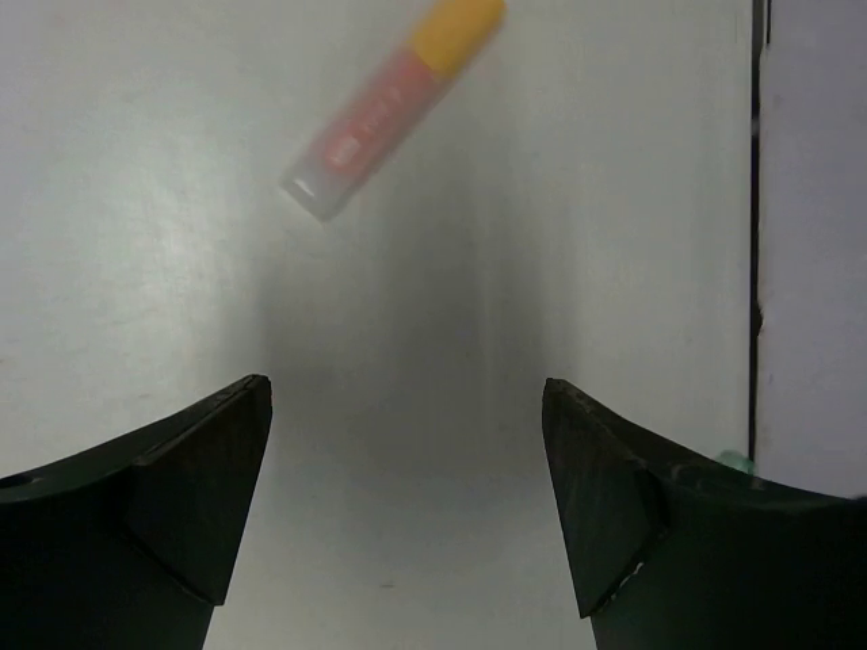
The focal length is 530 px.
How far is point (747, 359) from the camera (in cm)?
27.9
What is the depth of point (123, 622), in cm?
8.0
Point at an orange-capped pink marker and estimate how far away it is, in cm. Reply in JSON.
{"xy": [342, 156], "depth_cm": 21.9}
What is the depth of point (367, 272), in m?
0.228
